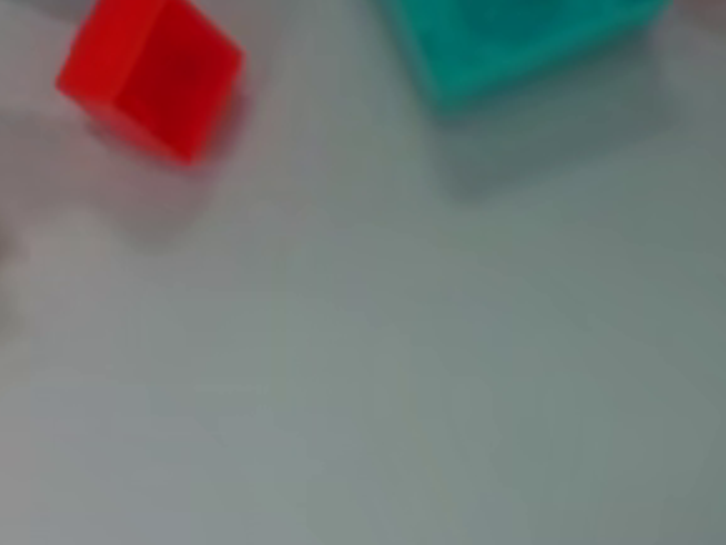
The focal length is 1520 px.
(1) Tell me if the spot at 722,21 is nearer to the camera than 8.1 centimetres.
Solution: Nope.
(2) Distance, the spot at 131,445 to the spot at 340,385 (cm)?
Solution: That's roughly 2.6 centimetres.
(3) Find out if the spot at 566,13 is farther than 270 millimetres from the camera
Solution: Nope.
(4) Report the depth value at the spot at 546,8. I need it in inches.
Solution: Estimated at 7.4 inches.
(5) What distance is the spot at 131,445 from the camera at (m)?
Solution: 0.184 metres from the camera.
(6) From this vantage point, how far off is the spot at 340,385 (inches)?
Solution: It's roughly 7.3 inches from the lens.
